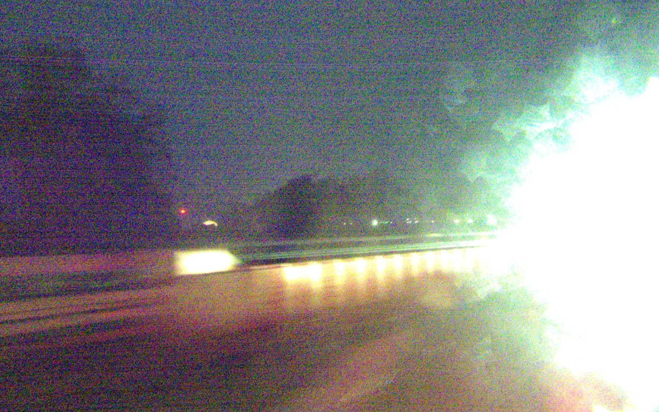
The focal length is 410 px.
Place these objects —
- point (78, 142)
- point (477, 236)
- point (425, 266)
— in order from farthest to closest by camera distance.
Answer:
1. point (78, 142)
2. point (477, 236)
3. point (425, 266)

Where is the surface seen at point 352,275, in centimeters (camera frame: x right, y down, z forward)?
(39, 112, 691)

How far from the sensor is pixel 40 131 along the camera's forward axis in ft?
101

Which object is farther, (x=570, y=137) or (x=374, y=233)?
(x=374, y=233)

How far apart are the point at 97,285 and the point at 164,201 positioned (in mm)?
44383

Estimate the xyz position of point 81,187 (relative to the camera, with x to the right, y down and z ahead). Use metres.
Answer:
(-24.03, -1.67, 39.63)

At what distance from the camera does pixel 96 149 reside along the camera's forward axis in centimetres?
3795

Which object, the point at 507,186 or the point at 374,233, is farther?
the point at 374,233

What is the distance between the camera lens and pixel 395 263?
7566 mm

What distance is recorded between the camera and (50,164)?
102 ft

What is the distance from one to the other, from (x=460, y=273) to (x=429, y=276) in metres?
1.14

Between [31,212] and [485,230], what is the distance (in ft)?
80.8

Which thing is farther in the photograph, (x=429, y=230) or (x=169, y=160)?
(x=169, y=160)

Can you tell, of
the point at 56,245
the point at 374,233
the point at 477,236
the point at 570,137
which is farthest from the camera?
the point at 56,245

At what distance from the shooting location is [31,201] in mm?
22002

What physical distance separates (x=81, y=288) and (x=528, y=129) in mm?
12118

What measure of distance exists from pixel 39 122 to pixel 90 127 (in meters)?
5.06

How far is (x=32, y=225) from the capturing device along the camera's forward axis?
79.4 ft

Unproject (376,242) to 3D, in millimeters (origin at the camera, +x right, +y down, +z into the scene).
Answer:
(2258, 1693, 19537)

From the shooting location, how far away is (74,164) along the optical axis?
34.1 meters

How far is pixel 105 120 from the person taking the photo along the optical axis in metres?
39.3

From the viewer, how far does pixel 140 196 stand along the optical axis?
151 feet

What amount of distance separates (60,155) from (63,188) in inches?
109
